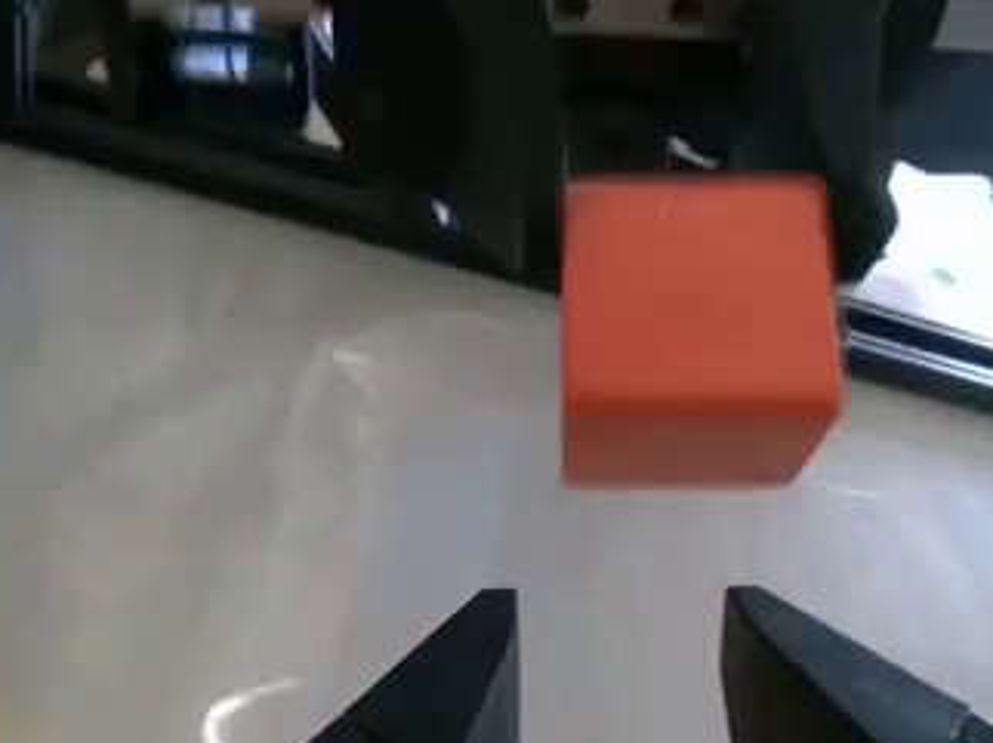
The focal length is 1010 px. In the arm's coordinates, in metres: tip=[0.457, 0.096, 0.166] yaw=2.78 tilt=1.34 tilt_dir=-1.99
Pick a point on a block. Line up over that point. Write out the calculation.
Block: at (701, 325)
Going straight down, the gripper lands: below the picture
Gap right in the picture ≈ -0.002 m
Gap up in the picture ≈ 0.020 m
Picture right, in the arm's axes = (cos(yaw), sin(yaw)) = (cos(2.78), sin(2.78)) = (-0.935, 0.354)
Picture up, in the arm's axes = (-sin(yaw), cos(yaw)) = (-0.354, -0.935)
Move = gap right × picture right + gap up × picture up = -0.002 × (-0.935, 0.354) + 0.020 × (-0.354, -0.935) = (-0.005, -0.019) m
New position = tip + move = (0.457, 0.096) + (-0.005, -0.019) = (0.452, 0.077) m
Distance to move = √((-0.005)² + (-0.019)²) = 0.01965 m
Lined up before the move (within 0.02 m)? 0.01965 < 0.02, so yes
